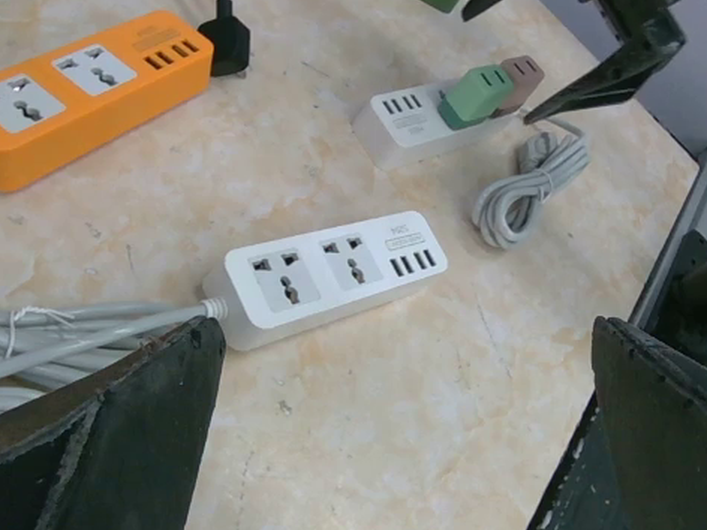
For someone standing behind the camera and looking the same way, is the green plug at (475, 96) to their left or right? right
Could a small leftward step, from the camera's view, help line the gripper up with the green plug at (475, 96)? no
Assuming grippers parked at each side edge of the image and the closer one picks things up, will the right gripper pick up the orange socket strip at (30, 116)? no
If the orange socket strip at (30, 116) were moved across to the opposite side of the gripper, which way would it go in the image, left or right? right
